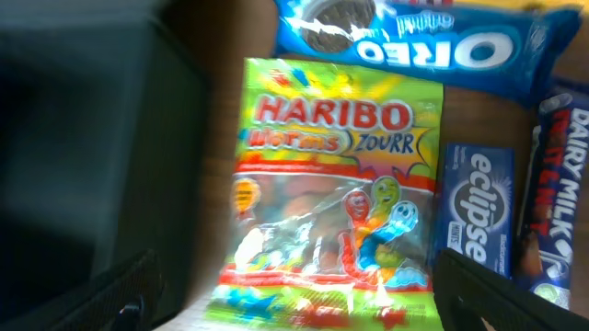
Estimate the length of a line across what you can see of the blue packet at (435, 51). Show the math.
Actual size ≈ 17.4 cm
Edge pixels: (276, 45), (557, 56)
Apparent size = √((557 - 276)² + (56 - 45)²) = 281 px
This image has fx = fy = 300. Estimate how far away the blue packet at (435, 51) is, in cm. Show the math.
Depth = focal length × actual size / apparent size = 300 × 17.4 / 281 = 18.6 cm
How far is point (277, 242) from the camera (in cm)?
18.8
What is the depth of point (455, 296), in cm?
8.2
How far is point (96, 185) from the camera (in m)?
0.243
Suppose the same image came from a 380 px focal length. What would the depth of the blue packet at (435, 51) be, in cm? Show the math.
Depth = focal length × actual size / apparent size = 380 × 17.4 / 281 = 23.5 cm
